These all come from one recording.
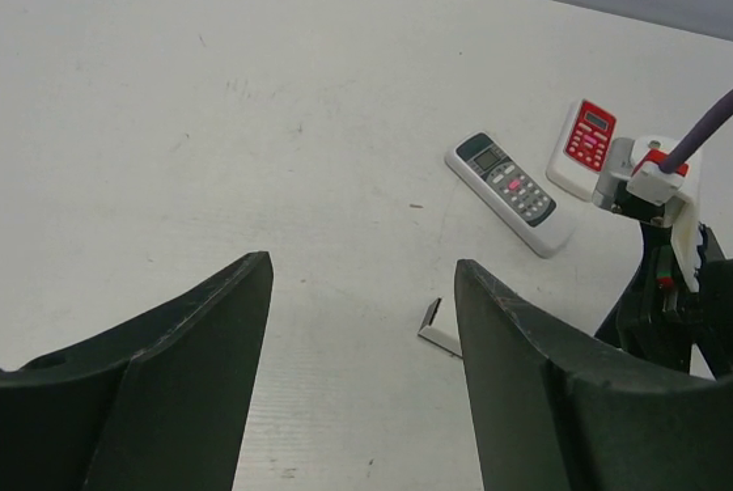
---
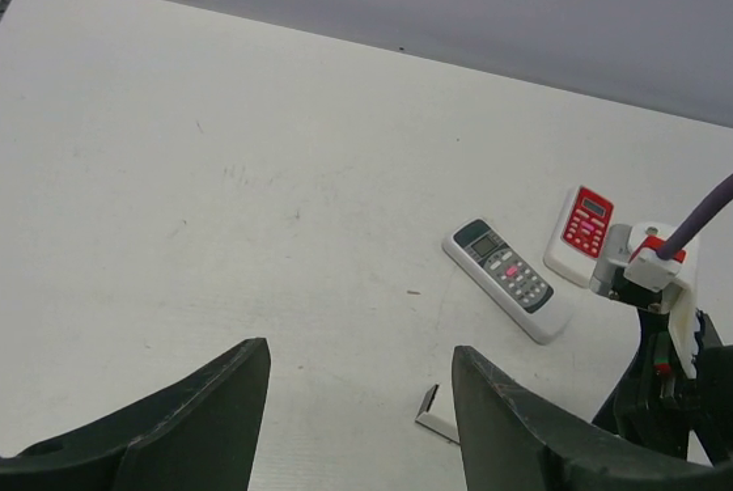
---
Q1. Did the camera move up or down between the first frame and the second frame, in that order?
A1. Up

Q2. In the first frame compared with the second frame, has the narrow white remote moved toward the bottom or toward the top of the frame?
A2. Toward the top

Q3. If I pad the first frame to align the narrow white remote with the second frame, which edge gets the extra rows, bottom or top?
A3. Top

